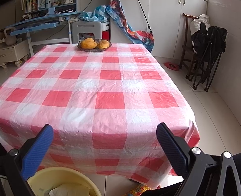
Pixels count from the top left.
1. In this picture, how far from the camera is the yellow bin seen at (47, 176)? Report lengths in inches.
The yellow bin seen at (47, 176) has a depth from the camera of 10.6 inches.
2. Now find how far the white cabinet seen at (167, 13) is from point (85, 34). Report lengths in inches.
The direct distance between point (85, 34) and the white cabinet seen at (167, 13) works out to 36.6 inches.
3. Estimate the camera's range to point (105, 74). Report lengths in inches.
The camera is separated from point (105, 74) by 13.3 inches.
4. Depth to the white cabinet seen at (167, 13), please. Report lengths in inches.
The white cabinet seen at (167, 13) has a depth from the camera of 43.1 inches.
